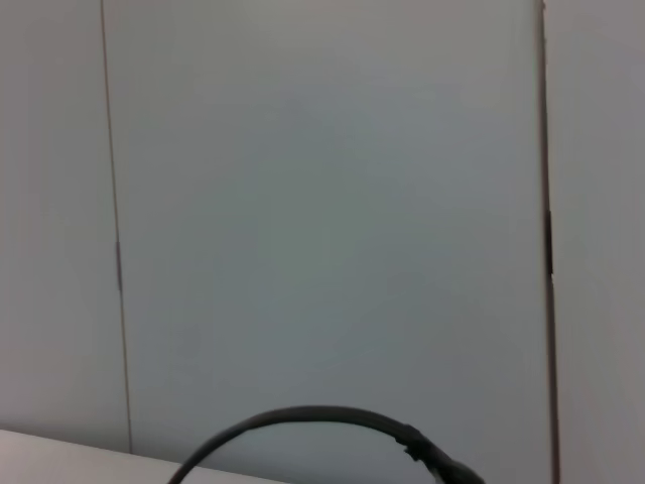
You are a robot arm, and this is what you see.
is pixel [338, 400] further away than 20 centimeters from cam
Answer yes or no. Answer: Yes
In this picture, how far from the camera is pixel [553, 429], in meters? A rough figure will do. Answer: 0.40 meters
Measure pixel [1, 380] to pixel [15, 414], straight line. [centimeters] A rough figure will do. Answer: 4 centimeters
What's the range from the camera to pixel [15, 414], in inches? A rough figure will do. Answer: 26 inches
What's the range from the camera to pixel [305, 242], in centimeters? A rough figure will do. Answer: 49 centimeters
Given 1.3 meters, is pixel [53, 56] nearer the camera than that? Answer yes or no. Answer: Yes
